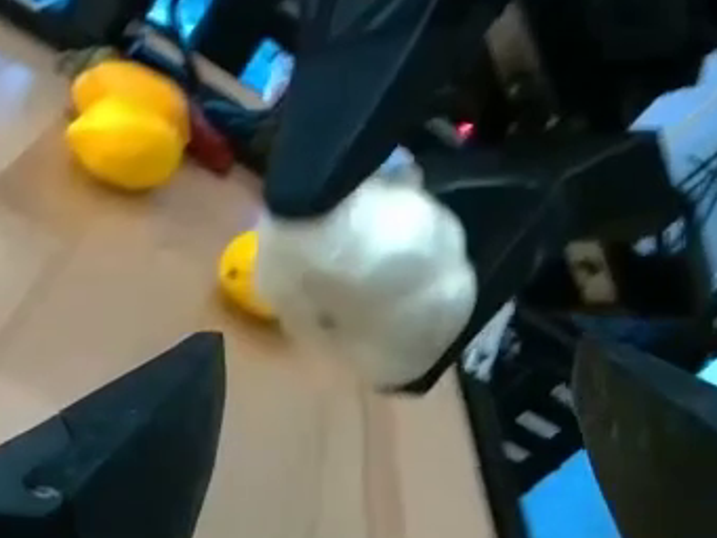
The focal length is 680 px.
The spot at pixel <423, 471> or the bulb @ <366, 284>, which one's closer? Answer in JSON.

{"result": "bulb @ <366, 284>"}

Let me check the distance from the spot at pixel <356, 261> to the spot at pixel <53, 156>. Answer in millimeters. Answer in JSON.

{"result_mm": 348}

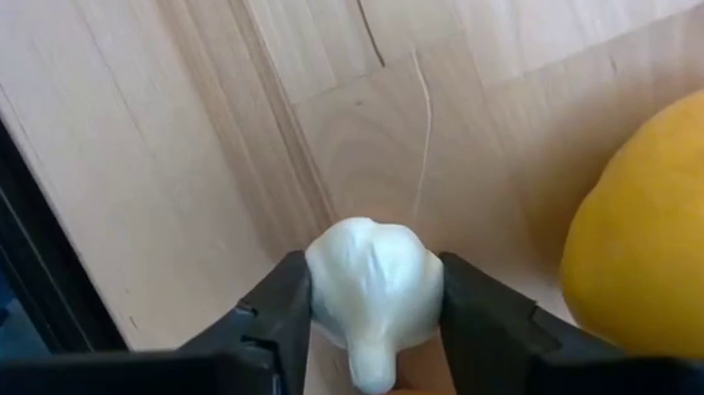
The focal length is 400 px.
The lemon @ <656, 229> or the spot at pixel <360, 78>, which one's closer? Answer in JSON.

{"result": "lemon @ <656, 229>"}

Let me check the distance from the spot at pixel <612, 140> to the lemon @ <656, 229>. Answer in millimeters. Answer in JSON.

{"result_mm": 39}

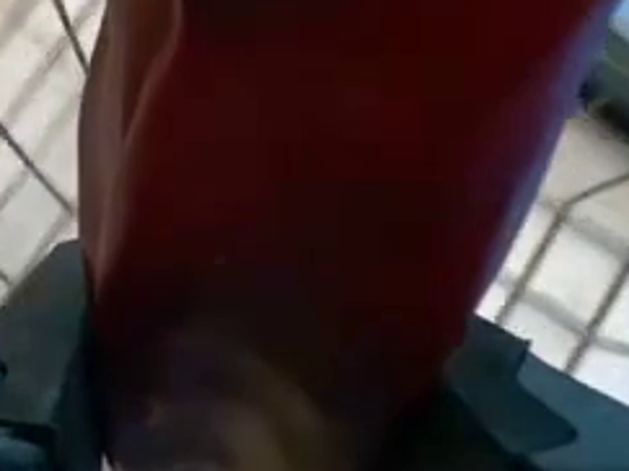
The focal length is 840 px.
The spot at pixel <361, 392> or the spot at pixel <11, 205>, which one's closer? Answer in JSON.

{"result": "spot at pixel <361, 392>"}

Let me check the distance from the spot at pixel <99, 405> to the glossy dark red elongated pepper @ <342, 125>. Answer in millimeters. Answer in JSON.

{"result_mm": 41}

